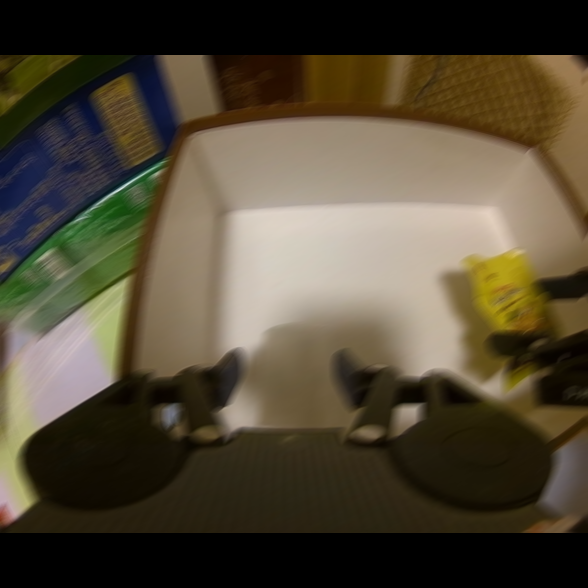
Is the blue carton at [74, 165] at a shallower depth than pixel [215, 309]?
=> Yes
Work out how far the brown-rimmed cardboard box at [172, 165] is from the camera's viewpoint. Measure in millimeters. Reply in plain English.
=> The brown-rimmed cardboard box at [172, 165] is at a depth of 156 millimeters.
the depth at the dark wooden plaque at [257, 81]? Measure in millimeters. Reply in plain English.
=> The range from the camera to the dark wooden plaque at [257, 81] is 232 millimeters.
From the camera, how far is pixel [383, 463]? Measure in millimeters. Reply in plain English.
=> Pixel [383, 463] has a depth from the camera of 50 millimeters.
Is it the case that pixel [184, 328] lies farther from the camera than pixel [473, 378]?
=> No
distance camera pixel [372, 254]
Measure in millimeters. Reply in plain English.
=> The depth of pixel [372, 254] is 246 millimeters.
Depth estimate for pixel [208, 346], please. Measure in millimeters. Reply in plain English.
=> The z-distance from the camera to pixel [208, 346] is 212 millimeters.
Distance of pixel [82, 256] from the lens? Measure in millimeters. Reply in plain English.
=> In this image, the depth of pixel [82, 256] is roughly 191 millimeters.
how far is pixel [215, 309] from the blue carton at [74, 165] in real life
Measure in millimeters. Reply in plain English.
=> The Euclidean distance from the blue carton at [74, 165] to pixel [215, 309] measures 169 millimeters.
